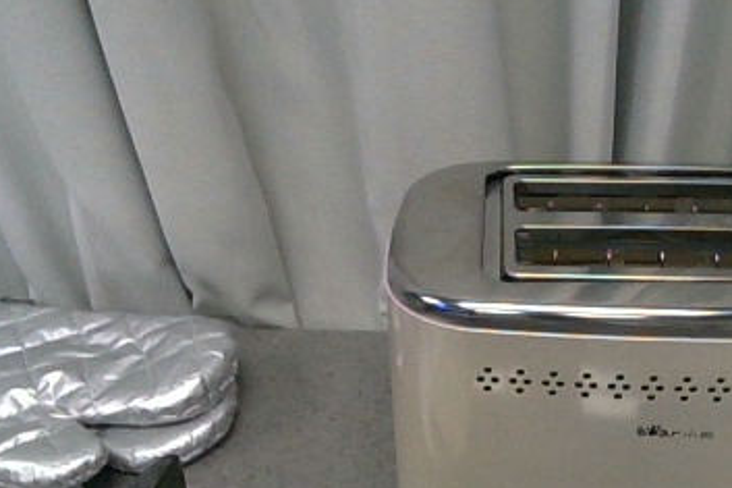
Input: With the gripper at the image centre, which of its sides is less likely to bump the toaster, right or left?
[A] right
[B] left
Output: B
Input: Which vertical edge of the frame is not the closest one to the toaster, right or left?
[A] left
[B] right
Output: A
